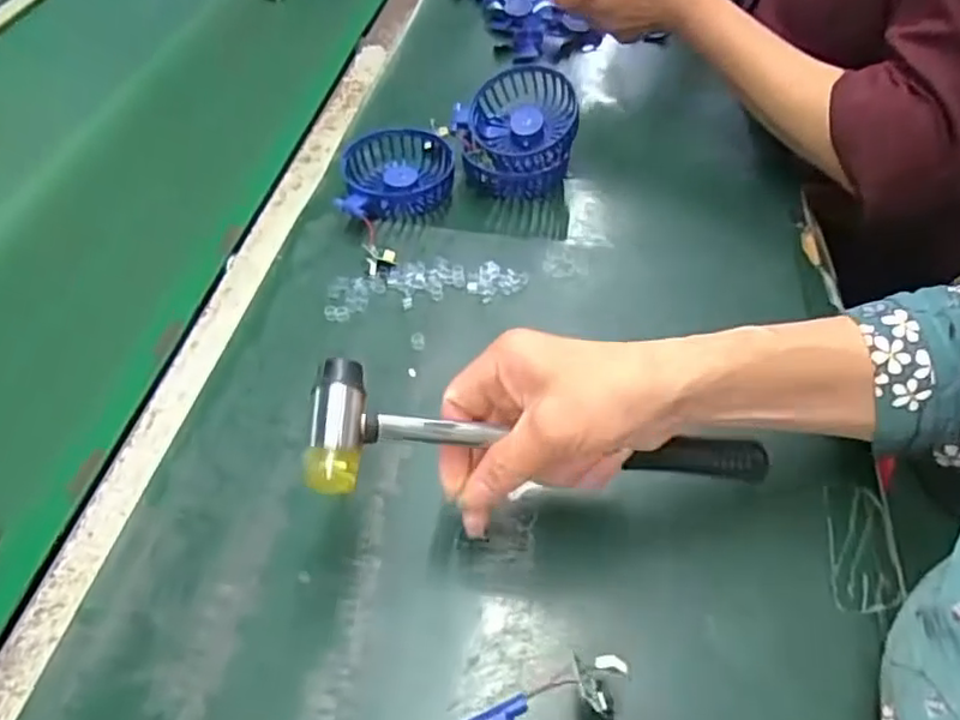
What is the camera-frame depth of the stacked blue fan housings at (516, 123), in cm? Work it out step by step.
Opposite edges: (517, 63), (517, 200)
True span across the line of sight ≈ 11.4 cm
Apparent span = 200 − 63 = 137 px
Focal length ≈ 730 px
Distance from the camera = focal length × true span ÷ apparent span = 730 × 11.4 ÷ 137 = 60.7 cm
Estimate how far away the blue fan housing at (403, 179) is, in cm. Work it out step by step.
Opposite edges: (342, 174), (455, 174)
True span across the line of sight ≈ 9.1 cm
Apparent span = 455 − 342 = 113 px
Distance from the camera = focal length × true span ÷ apparent span = 730 × 9.1 ÷ 113 = 58.8 cm
